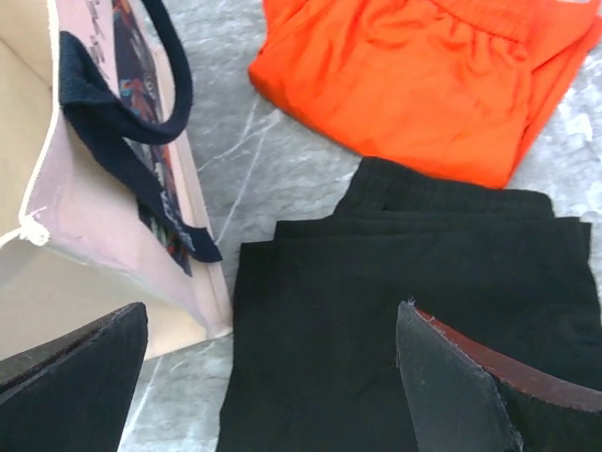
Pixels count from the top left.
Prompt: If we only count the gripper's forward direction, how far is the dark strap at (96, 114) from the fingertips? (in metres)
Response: around 0.087 m

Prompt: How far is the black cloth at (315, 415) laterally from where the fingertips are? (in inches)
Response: 1.2 in to the right

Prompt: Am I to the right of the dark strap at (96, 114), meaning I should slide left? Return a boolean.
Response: true

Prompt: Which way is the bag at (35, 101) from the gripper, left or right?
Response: left

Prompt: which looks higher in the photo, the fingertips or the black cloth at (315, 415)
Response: the fingertips

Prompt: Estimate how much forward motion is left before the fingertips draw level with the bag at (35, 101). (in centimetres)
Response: around 31.2 cm

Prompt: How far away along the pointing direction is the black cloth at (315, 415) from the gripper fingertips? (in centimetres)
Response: around 4.4 cm

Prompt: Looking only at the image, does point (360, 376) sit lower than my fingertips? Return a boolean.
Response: true

